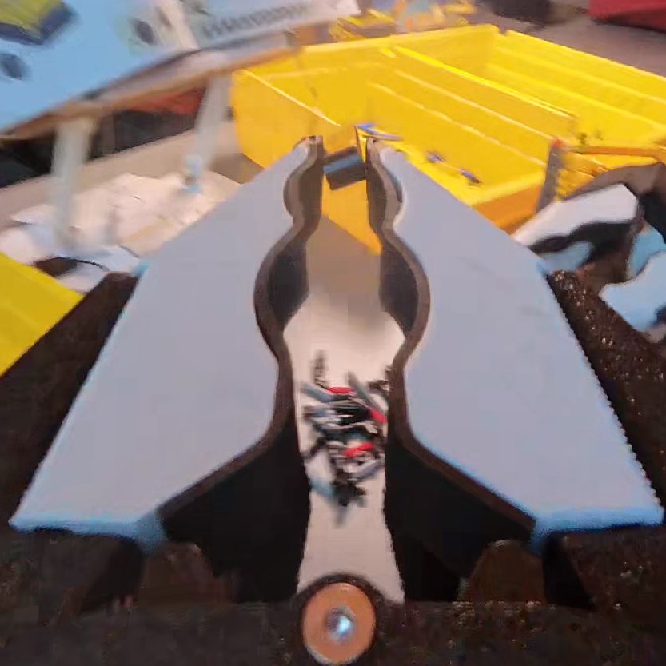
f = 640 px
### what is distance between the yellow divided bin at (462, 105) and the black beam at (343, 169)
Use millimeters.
573 millimeters

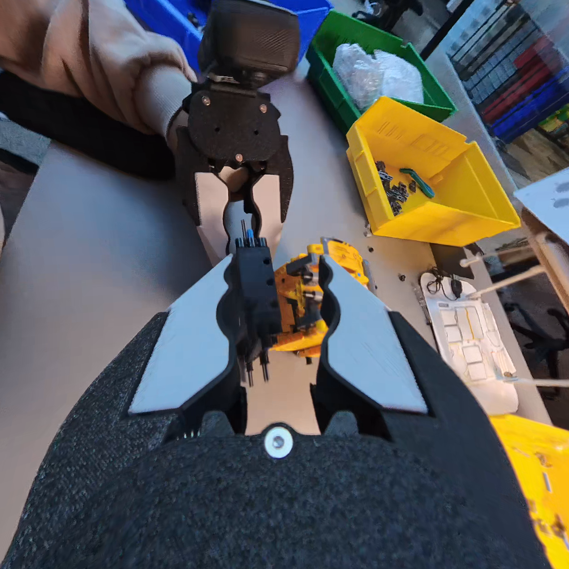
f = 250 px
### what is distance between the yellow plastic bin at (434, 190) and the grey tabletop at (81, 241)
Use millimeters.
669 millimeters

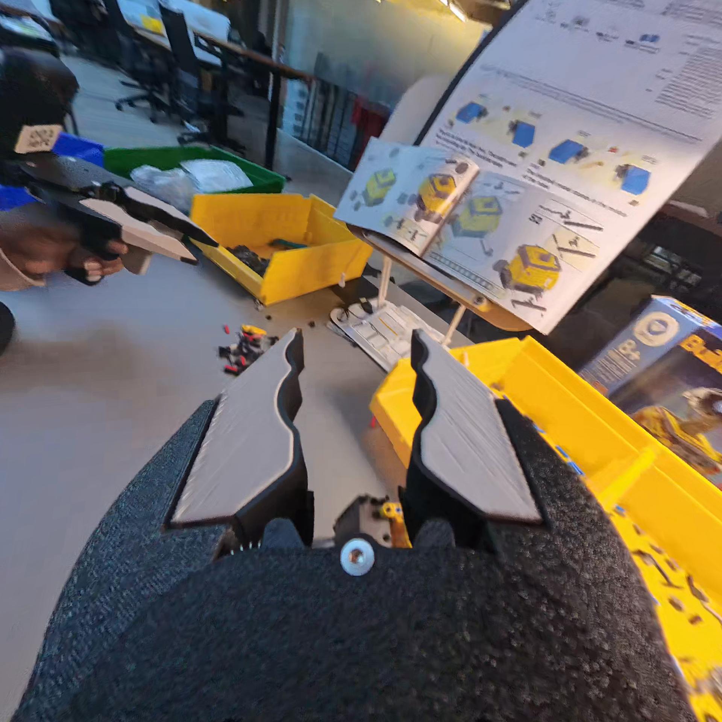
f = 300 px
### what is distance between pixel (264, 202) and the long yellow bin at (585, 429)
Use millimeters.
689 millimeters

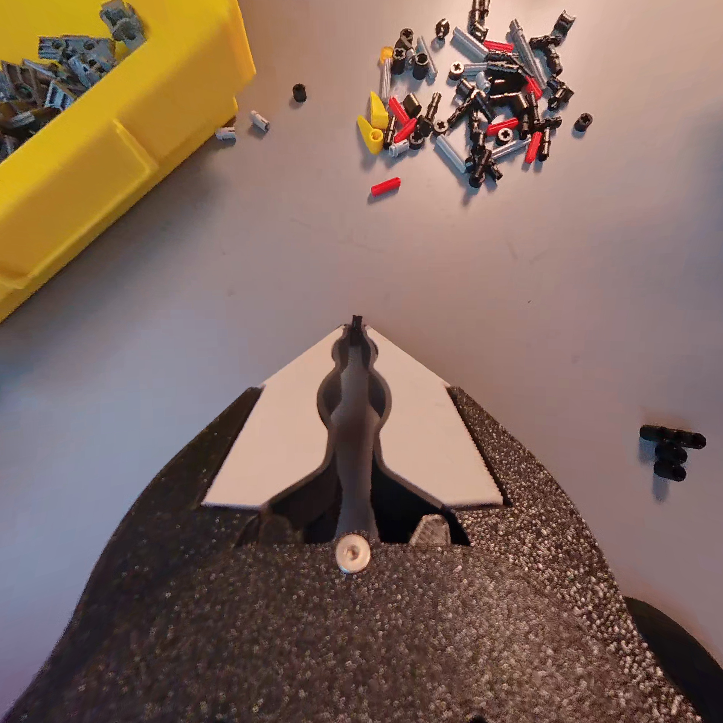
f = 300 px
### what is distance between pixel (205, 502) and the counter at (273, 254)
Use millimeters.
129 millimeters

